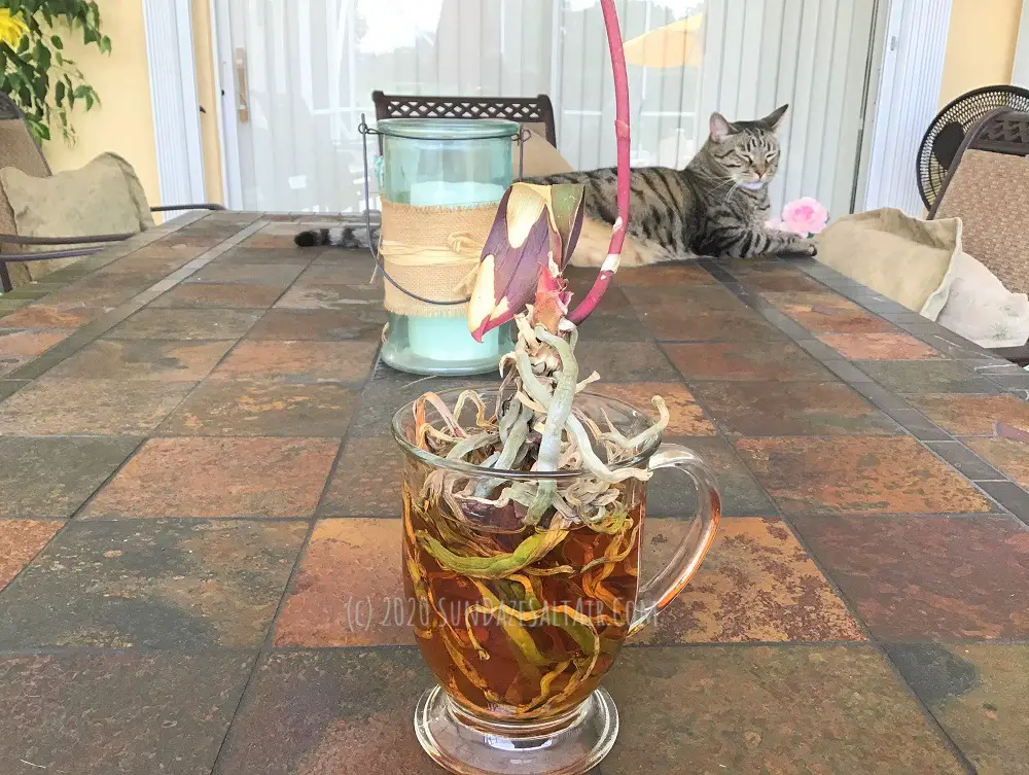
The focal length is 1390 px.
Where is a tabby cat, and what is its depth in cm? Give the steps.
Position in the image: (671, 204)
Endpoints: (300, 245), (766, 191)
Span in the image = sqrt((766 - 300)**2 + (245 - 191)**2) = 469 px
Real span ~ 69.1 cm
Depth = focal length * real span / span in the image = 1390 * 69.1 / 469 = 204.8 cm
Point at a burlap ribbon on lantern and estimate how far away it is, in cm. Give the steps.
Position in the image: (432, 255)
Endpoints: (402, 314), (456, 207)
Span in the image = sqrt((456 - 402)**2 + (314 - 207)**2) = 120 px
Real span ~ 11.0 cm
Depth = focal length * real span / span in the image = 1390 * 11.0 / 120 = 127.4 cm
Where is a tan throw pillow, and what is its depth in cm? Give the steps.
Position in the image: (893, 255)
Endpoints: (818, 235), (946, 270)
Span in the image = sqrt((946 - 818)**2 + (270 - 235)**2) = 133 px
Real span ~ 17.3 cm
Depth = focal length * real span / span in the image = 1390 * 17.3 / 133 = 180.8 cm
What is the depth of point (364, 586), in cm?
99.2
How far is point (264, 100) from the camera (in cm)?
298.2
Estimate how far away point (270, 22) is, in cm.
291.6
